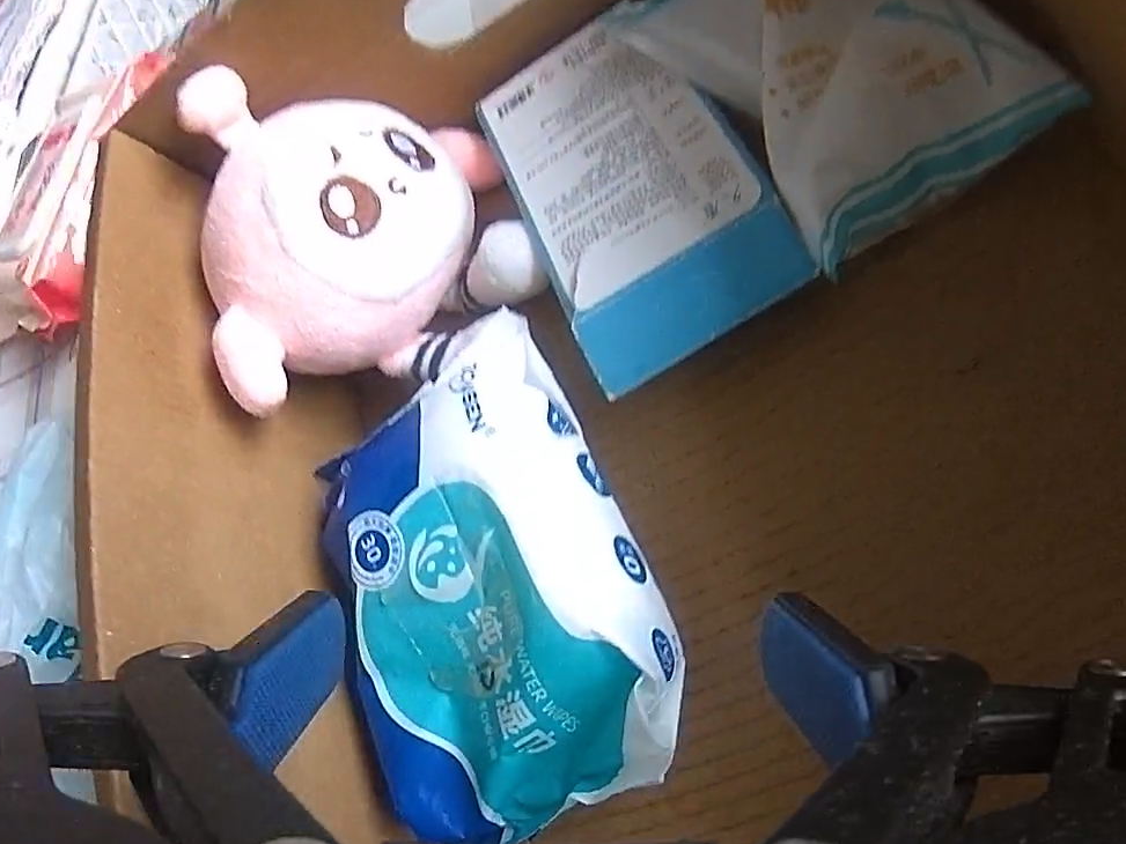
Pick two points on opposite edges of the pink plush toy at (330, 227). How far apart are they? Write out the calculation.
Actual size: about 8.9 cm
Opposite edges: (200, 247), (473, 206)
Apparent size = sqrt((473 - 200)^2 + (247 - 206)^2) = 276 px
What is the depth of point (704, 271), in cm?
23.3
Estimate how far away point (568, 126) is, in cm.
27.5
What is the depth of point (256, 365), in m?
0.243
